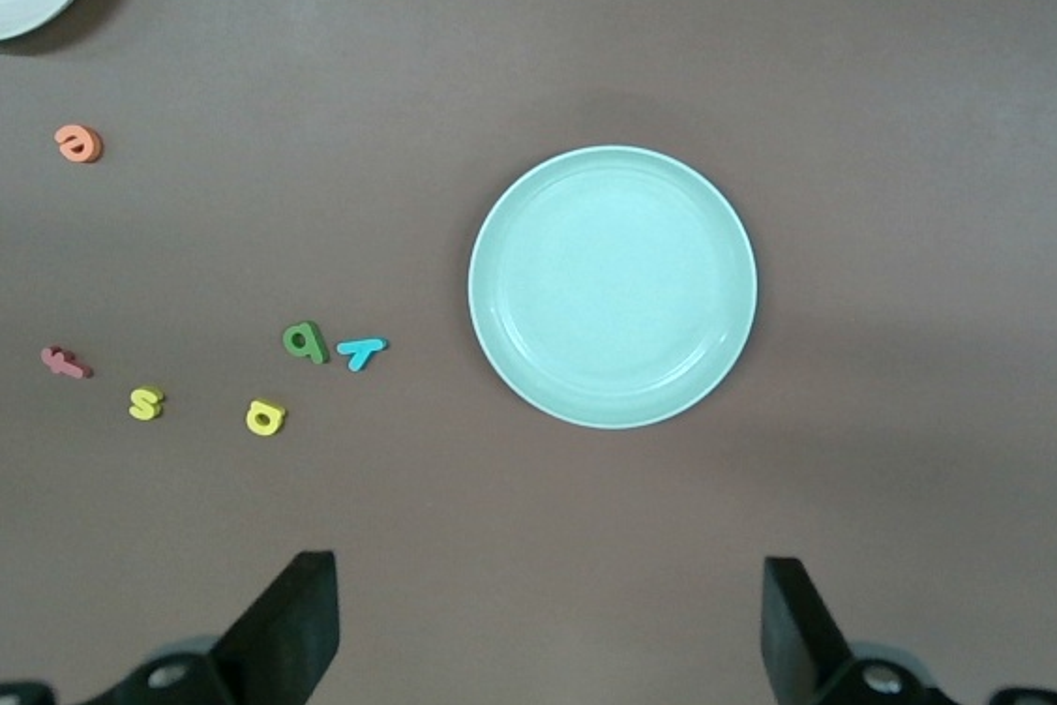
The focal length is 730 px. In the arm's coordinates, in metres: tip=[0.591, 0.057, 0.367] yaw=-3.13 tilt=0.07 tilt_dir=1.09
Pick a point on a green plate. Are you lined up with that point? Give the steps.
Green plate: pixel (613, 285)
Going straight down, the gripper lands at: (601, 300)
Offset right in the image ≈ 0.008 m
Offset up in the image ≈ 0.010 m
Image right, in the arm's axes = (cos(yaw), sin(yaw)) = (cos(-3.13), sin(-3.13)) = (-1.000, -0.012)
Image up, in the arm's axes = (-sin(yaw), cos(yaw)) = (0.012, -1.000)
Move = offset right * image right + offset up * image up = 0.008 * (-1.000, -0.012) + 0.010 * (0.012, -1.000) = (-0.008, -0.010) m
Target = tip + move = (0.591, 0.057) + (-0.008, -0.010) = (0.583, 0.047) m
Distance to move = sqrt((-0.008)^2 + (-0.010)^2) = 0.013 m
Lined up (within 0.02 m)? 0.013 < 0.02, so yes
